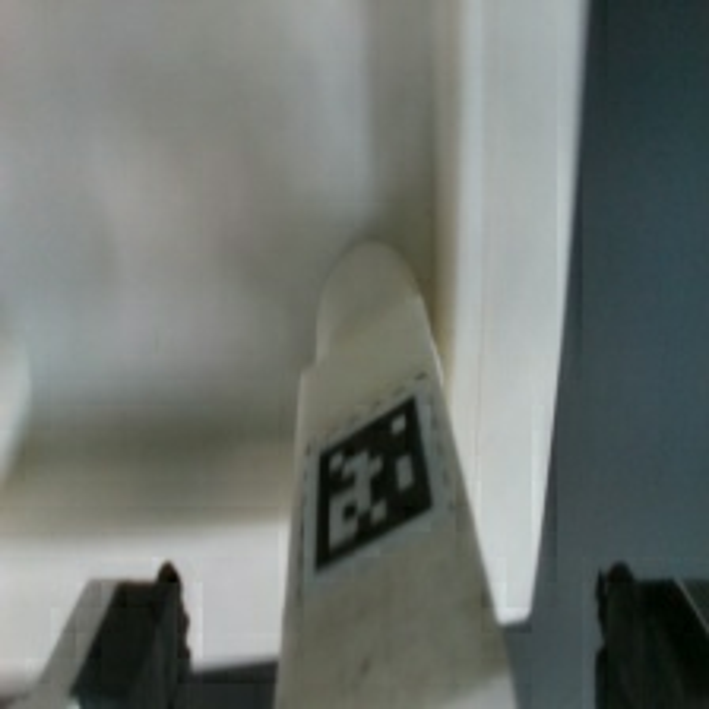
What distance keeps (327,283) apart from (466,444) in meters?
0.047

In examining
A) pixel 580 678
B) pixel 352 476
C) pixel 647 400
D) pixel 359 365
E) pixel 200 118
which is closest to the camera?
pixel 352 476

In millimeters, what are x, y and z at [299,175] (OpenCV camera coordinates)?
(-17, -27, 139)

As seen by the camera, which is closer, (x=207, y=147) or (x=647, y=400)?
(x=207, y=147)

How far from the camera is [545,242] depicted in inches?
4.77

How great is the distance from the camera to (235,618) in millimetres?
142

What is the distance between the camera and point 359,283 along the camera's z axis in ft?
0.440

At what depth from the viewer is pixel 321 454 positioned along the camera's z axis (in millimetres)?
99

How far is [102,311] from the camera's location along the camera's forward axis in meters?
0.143

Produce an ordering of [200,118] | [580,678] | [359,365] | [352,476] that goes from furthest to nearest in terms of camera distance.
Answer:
[580,678] > [200,118] > [359,365] > [352,476]

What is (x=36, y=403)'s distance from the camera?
0.486ft

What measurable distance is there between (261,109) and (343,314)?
0.038 meters

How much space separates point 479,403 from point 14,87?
12.8 cm

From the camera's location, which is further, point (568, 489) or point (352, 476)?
point (568, 489)

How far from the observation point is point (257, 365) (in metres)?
0.152

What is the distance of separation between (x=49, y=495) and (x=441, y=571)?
0.124 meters

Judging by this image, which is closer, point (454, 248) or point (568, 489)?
point (454, 248)

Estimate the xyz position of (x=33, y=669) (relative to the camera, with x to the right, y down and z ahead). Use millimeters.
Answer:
(-93, 51, 142)

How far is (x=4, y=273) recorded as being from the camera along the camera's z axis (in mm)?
138

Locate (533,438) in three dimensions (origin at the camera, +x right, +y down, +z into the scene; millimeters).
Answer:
(47, 14, 135)

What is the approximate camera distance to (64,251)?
0.138 m

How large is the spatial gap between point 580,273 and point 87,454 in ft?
0.513

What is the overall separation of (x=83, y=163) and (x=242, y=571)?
0.245 ft
